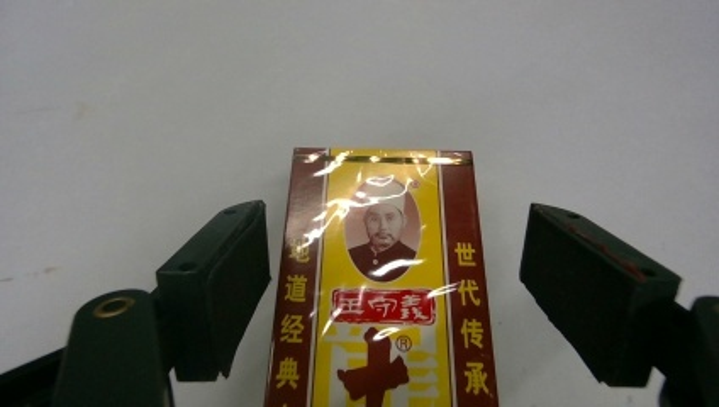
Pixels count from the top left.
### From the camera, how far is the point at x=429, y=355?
It's about 95 millimetres away.

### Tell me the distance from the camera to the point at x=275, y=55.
Its depth is about 170 millimetres.

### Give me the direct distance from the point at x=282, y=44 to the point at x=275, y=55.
Close to 7 millimetres.

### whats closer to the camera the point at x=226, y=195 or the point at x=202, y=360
Pretty sure it's the point at x=202, y=360.

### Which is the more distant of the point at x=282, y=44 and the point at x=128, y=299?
It would be the point at x=282, y=44.

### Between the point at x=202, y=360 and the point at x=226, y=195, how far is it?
Close to 83 millimetres.

